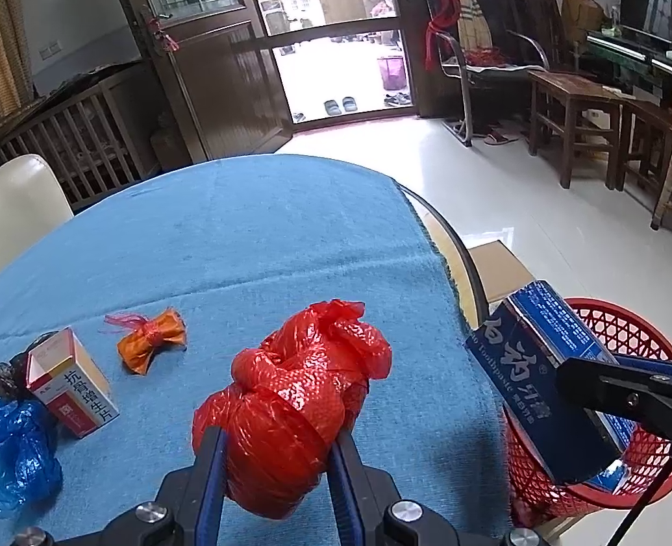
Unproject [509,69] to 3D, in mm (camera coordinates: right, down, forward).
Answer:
(971, -1128, 1828)

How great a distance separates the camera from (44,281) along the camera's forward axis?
52.8 centimetres

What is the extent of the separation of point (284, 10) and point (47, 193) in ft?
7.212

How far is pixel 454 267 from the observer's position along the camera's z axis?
0.390 m

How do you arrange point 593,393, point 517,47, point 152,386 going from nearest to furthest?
1. point 593,393
2. point 152,386
3. point 517,47

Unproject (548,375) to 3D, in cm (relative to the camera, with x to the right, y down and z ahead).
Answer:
(9.4, 4.0, 15.3)

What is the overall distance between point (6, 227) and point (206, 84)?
143.8 cm

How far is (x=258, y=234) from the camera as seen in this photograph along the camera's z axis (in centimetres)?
49.5

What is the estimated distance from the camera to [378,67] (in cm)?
279.2

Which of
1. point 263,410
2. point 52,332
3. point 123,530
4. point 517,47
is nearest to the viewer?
point 123,530

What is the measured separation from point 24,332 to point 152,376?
277 millimetres

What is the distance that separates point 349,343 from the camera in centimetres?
12.9

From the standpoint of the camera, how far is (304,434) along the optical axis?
0.102 m

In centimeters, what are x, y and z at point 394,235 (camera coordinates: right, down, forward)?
(6.6, -4.2, 44.6)

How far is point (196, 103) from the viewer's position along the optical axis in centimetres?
179.1

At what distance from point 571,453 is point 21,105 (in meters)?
3.342

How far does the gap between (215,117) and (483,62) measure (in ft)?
4.967

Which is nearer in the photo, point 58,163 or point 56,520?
point 56,520

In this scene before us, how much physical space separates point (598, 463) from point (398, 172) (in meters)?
1.975

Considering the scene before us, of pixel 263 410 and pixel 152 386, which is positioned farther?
pixel 152 386

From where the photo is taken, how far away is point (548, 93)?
1610 mm

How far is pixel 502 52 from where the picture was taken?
205.0 centimetres

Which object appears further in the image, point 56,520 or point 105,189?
point 105,189
